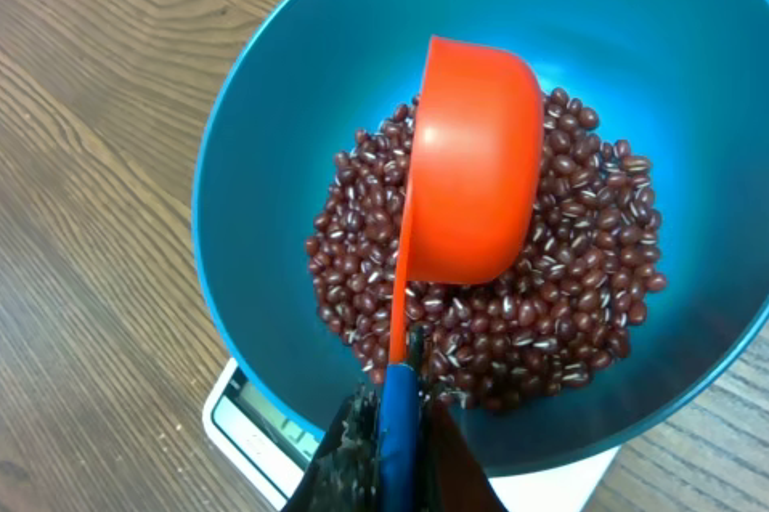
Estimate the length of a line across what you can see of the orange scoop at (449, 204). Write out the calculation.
True span ≈ 2.8 cm
Opposite edges: (406, 199), (529, 215)
Span in the image = √((529 − 406)² + (215 − 199)²) = 124 px
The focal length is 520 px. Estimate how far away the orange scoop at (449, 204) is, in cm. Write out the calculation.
Depth = focal length × true span / span in the image = 520 × 2.8 / 124 = 11.7 cm
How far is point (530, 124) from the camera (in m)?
0.115
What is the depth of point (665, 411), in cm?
10.5
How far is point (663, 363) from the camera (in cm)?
13.5
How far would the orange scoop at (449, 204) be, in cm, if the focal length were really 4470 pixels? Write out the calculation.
Depth = focal length × true span / span in the image = 4470 × 2.8 / 124 = 100.9 cm
